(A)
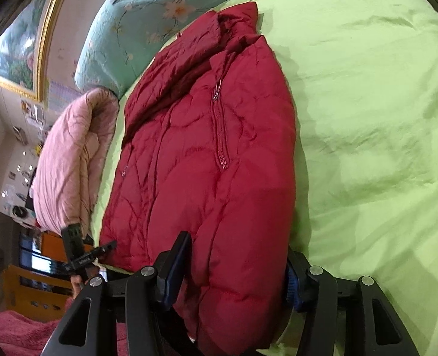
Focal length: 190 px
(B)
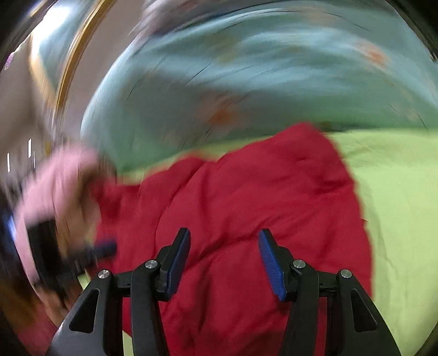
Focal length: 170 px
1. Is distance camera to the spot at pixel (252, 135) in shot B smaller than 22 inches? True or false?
True.
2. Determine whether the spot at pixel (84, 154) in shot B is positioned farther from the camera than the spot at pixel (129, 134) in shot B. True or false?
True.
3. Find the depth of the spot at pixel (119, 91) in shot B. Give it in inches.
12.3
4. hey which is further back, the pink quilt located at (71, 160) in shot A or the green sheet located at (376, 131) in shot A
pink quilt
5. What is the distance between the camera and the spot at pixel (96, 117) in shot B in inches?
16.2
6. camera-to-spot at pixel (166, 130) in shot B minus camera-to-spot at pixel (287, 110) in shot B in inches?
4.9
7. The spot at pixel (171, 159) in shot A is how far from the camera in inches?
9.4
